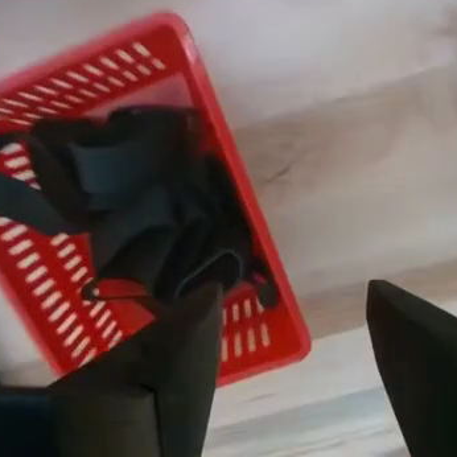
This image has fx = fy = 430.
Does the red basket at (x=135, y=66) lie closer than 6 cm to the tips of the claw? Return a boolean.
false

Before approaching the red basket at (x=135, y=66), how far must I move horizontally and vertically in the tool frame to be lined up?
6.4 cm left; 5.6 cm up

